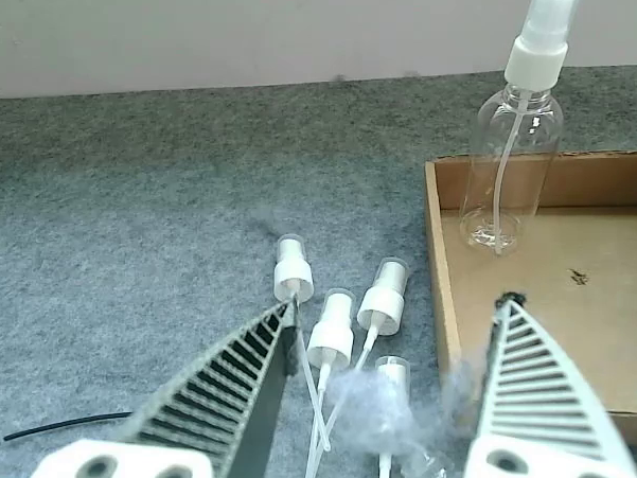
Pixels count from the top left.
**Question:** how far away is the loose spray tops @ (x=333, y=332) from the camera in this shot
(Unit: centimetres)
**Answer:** 24.2 cm.

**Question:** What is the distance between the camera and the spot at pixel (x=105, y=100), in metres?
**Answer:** 0.451 m.

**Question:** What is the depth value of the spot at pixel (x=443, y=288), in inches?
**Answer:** 9.0 in.

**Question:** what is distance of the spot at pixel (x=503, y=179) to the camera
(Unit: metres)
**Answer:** 0.250 m.

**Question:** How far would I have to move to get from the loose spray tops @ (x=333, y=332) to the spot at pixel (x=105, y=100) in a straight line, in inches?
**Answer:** 13.5 in.

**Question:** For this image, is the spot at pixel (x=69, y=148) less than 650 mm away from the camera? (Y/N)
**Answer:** Y.

